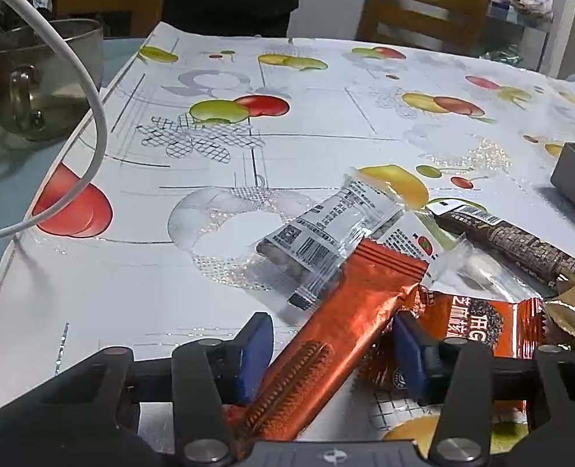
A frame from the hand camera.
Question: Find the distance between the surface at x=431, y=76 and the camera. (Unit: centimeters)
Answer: 54 centimeters

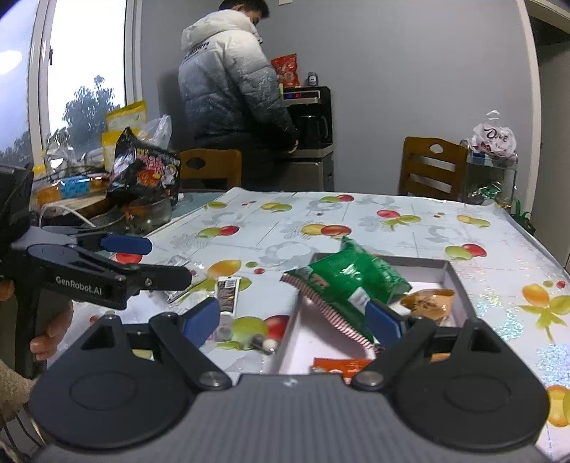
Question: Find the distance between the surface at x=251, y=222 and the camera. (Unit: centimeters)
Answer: 60 centimeters

